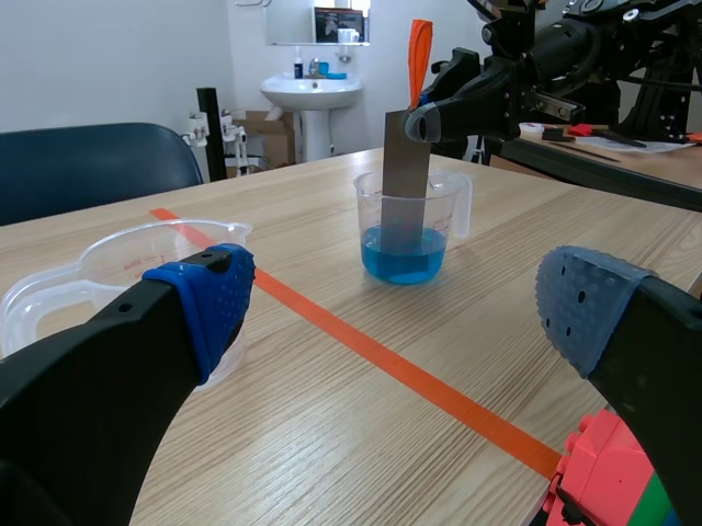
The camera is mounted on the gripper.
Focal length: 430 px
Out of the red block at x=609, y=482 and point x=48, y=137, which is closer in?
the red block at x=609, y=482

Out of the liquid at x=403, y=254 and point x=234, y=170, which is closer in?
the liquid at x=403, y=254

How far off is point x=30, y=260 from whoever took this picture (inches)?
16.7 inches

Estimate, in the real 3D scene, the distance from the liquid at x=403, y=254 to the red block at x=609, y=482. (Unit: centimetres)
22.5 centimetres

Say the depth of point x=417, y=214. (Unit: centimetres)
34.8 centimetres

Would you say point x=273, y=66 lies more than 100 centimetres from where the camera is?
yes

